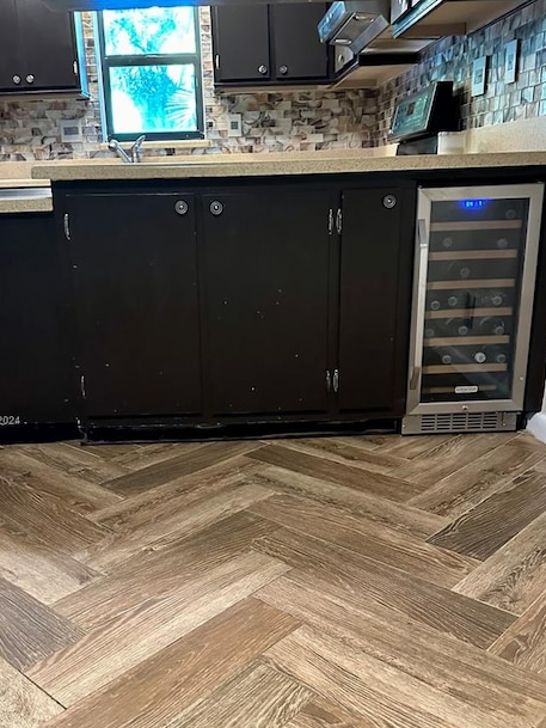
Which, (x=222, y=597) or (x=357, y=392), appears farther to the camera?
(x=357, y=392)

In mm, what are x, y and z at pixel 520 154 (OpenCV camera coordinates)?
(742, -623, 2080)

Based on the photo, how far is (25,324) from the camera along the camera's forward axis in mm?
2181

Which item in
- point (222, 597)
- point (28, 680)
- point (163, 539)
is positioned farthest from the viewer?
point (163, 539)

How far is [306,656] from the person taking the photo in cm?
118

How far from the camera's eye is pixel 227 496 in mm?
1856

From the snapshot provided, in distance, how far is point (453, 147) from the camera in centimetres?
283

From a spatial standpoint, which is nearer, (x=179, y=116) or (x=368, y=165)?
(x=368, y=165)

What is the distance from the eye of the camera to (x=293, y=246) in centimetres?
214

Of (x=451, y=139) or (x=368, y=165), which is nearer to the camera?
(x=368, y=165)

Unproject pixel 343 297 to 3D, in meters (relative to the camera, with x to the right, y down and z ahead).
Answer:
(0.23, -0.21, 2.19)

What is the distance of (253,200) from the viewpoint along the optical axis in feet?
6.91

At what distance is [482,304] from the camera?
228 centimetres

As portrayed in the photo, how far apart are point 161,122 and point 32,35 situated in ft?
2.73

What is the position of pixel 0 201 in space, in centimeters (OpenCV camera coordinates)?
(-86, -51, 209)

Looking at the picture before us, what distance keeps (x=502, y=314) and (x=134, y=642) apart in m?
1.64

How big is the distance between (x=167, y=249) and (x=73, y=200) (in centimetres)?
32

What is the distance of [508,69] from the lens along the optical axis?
8.01 feet

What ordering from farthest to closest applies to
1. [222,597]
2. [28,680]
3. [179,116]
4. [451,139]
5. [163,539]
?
[179,116], [451,139], [163,539], [222,597], [28,680]

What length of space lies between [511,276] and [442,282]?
0.76 feet

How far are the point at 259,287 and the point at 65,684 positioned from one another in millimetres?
1371

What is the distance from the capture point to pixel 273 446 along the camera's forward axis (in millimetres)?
2241

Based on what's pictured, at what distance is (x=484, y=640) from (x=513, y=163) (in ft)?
4.77
